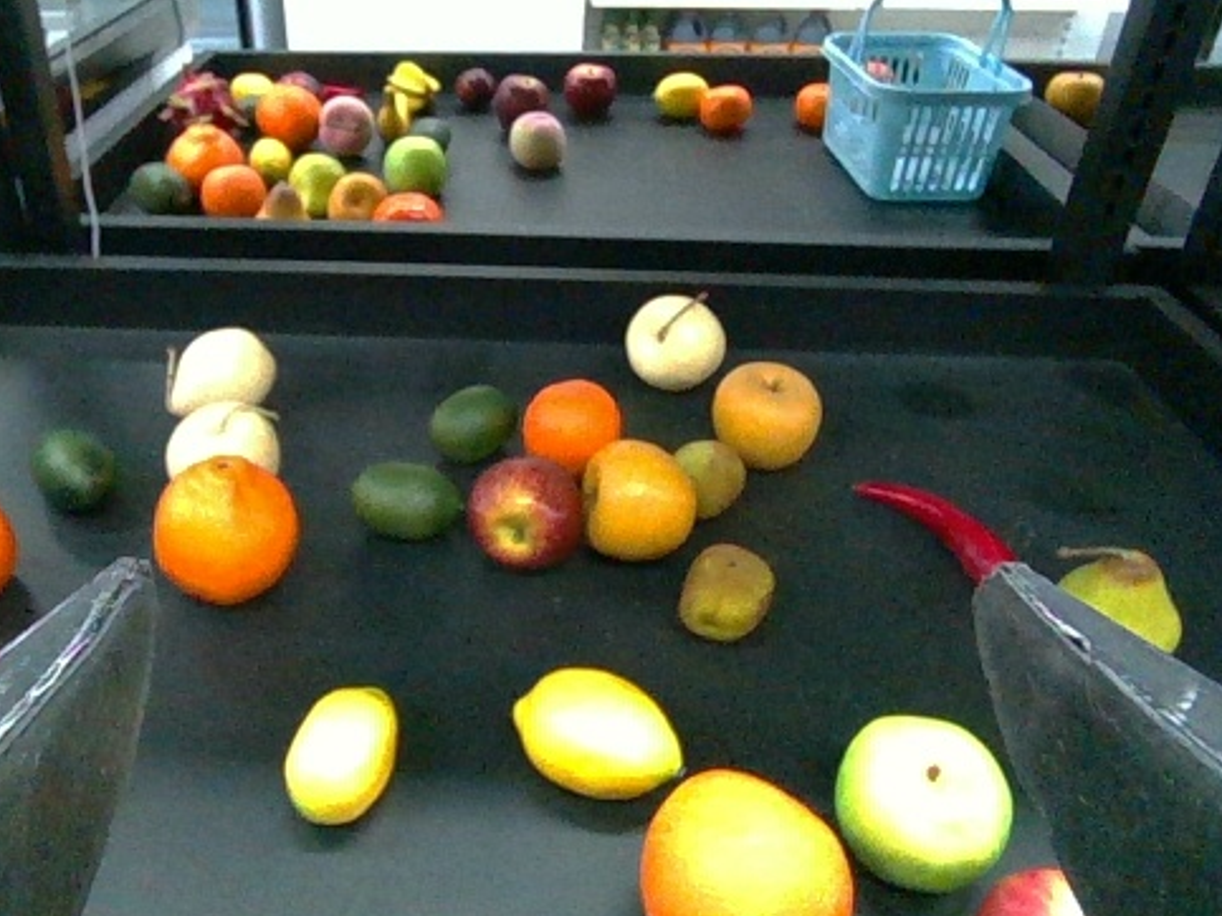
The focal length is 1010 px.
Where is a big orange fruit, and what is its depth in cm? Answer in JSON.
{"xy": [750, 869], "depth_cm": 44.6}
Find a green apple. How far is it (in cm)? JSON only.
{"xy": [924, 803], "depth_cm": 49.3}
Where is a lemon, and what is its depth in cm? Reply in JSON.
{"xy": [595, 730], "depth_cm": 54.9}
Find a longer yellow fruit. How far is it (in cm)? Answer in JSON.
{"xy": [340, 750], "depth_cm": 54.2}
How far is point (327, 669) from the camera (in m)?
0.64
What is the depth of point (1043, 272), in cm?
104.0
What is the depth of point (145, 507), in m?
0.78
